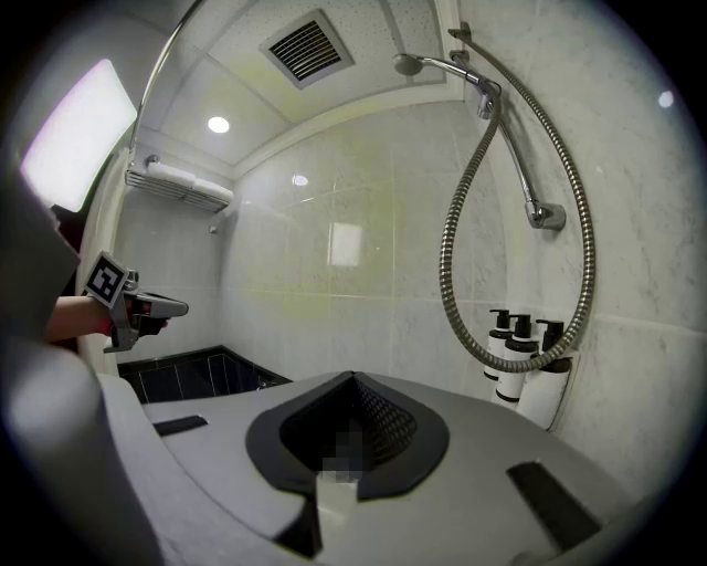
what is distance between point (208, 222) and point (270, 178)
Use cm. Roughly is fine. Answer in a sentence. I get 54 centimetres.
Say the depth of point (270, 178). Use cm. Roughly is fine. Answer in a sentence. It's 77 centimetres away.
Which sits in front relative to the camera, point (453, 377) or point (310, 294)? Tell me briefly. point (453, 377)
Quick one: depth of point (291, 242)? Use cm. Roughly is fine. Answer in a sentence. The camera is 68 centimetres from point (291, 242).
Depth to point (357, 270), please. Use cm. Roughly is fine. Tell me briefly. Somewhere near 56 centimetres.
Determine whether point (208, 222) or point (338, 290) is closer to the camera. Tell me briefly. point (338, 290)
